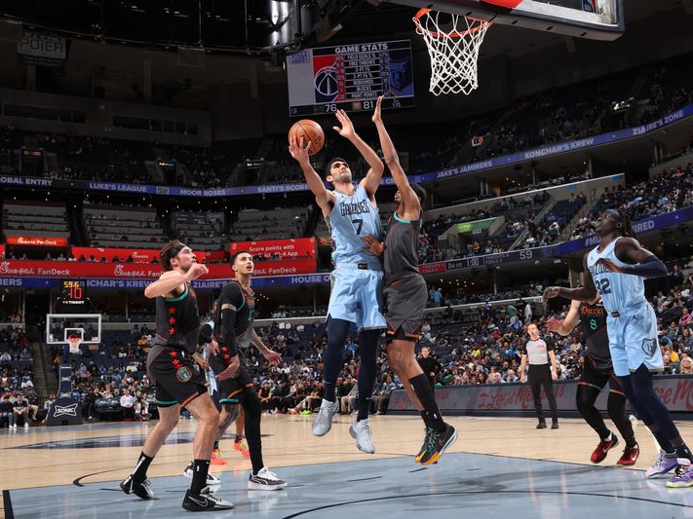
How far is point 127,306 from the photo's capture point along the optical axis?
141 feet

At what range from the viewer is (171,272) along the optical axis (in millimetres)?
6047

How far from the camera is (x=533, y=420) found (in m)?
16.7

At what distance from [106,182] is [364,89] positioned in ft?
54.8

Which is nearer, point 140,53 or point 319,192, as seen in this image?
point 319,192

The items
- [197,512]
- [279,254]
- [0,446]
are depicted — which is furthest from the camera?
[279,254]

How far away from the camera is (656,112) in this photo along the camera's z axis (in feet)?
120

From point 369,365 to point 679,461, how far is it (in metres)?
2.63

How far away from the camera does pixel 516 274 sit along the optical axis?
136ft

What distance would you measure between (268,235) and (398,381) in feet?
74.1

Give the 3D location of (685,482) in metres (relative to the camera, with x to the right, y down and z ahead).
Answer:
(2.61, 1.72, 5.52)

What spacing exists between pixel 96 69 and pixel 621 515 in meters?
48.6

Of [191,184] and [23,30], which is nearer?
[23,30]

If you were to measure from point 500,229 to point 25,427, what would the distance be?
2636cm

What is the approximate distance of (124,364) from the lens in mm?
34170

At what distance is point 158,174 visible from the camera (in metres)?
47.3

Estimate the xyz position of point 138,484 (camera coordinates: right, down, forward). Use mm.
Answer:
(-1734, 1881, 6039)

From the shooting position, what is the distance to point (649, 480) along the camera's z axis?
5913 mm

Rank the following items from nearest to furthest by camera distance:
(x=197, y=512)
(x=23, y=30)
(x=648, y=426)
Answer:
(x=197, y=512), (x=648, y=426), (x=23, y=30)

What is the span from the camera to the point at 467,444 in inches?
413

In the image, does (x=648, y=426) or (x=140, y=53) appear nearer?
(x=648, y=426)

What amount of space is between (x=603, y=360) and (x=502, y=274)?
34711 mm

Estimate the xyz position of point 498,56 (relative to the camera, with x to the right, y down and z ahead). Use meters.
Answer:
(9.81, -13.08, 46.35)
